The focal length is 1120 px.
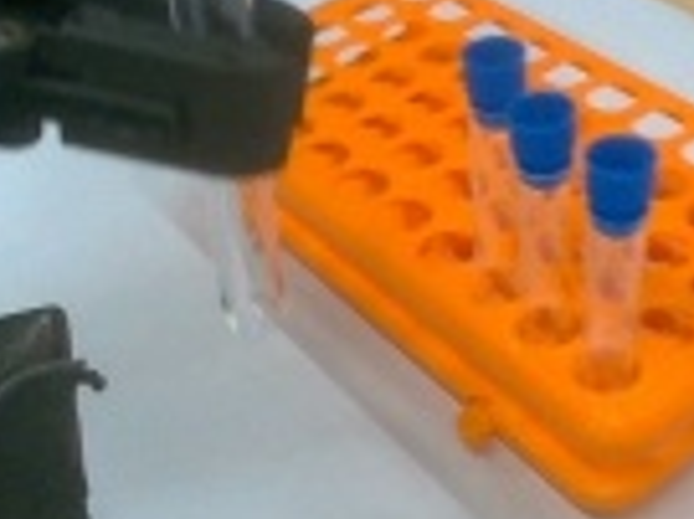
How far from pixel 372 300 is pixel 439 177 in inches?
1.78

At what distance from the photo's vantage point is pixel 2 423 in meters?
0.080

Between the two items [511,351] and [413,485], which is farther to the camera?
[413,485]

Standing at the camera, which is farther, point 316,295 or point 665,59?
point 665,59

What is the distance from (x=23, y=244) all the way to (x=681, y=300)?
0.264m

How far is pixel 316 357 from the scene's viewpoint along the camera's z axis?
0.376 m

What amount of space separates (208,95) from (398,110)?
8.08 inches

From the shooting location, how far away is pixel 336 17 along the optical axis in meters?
0.449

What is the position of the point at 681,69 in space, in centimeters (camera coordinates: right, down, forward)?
(14.2, -8.1, 46.3)

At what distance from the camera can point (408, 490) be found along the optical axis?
1.075 feet

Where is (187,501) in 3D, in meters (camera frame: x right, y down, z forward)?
(-0.046, 0.072, 0.339)

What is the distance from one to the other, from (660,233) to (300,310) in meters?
0.133

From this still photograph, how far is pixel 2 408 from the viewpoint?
3.17 inches

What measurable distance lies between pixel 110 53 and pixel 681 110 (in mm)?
229

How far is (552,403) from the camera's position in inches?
11.32

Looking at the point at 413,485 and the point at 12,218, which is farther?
the point at 12,218

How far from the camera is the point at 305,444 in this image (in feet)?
1.139

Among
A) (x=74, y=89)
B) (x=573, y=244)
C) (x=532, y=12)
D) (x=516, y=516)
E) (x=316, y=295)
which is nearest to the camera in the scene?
(x=74, y=89)

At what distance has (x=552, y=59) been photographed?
40.2 centimetres

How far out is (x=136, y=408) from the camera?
0.373 meters

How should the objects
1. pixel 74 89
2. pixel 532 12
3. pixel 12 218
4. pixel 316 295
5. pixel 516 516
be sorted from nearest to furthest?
pixel 74 89, pixel 516 516, pixel 316 295, pixel 12 218, pixel 532 12

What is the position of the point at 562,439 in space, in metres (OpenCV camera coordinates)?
(0.059, 0.049, 0.295)
